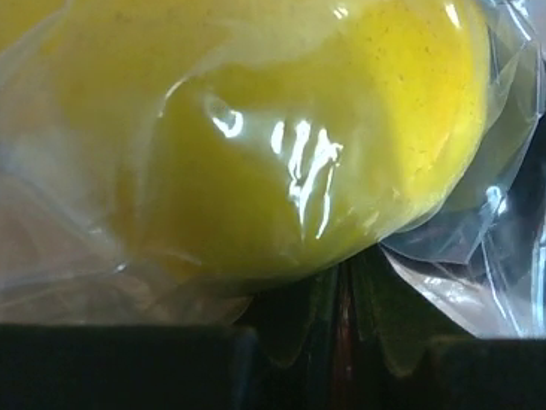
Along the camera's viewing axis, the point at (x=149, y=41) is 3 inches out.
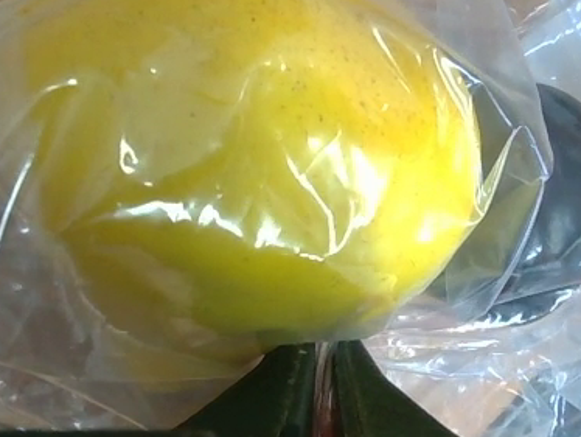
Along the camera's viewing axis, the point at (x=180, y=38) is 3 inches out.
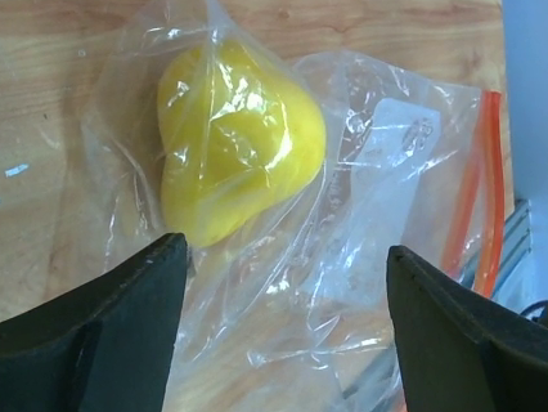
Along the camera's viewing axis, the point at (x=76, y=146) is 8 inches out.
